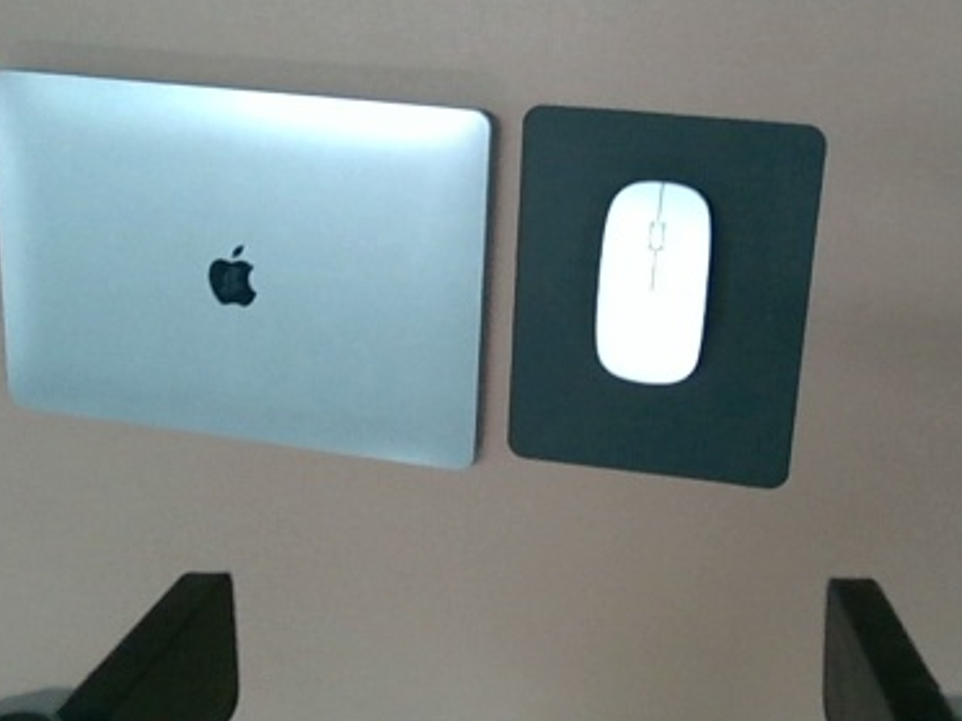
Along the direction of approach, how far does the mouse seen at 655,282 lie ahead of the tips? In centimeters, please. 38.4 cm
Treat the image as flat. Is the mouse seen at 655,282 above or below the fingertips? above
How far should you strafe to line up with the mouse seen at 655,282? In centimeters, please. 4.4 cm to the right
